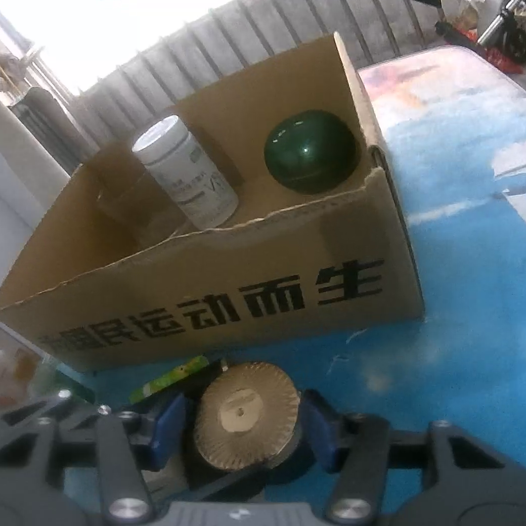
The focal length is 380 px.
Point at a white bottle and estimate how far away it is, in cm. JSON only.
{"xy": [184, 172], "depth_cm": 31.8}
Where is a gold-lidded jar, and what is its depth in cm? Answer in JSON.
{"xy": [247, 422], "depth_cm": 15.0}
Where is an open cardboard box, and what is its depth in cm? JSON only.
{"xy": [234, 303], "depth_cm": 20.2}
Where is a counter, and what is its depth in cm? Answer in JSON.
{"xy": [487, 283], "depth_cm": 19.0}
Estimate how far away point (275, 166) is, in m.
0.31
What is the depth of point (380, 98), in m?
0.37
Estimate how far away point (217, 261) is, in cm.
17.2
